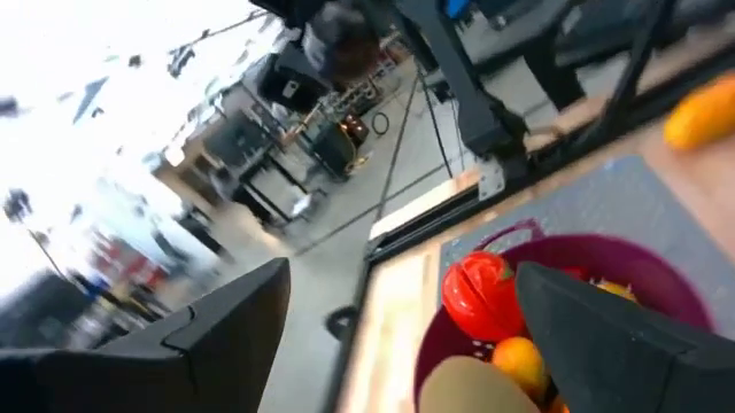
To push the bowl at x=643, y=275 off the farther of the photo's left and right edges, which side of it do I poke, left or right?
A) left B) right
Answer: B
Should someone behind the camera, looking the same way, grab the bowl at x=643, y=275 with their left or right hand to avoid reaching across their body?
A) left B) right
Answer: B
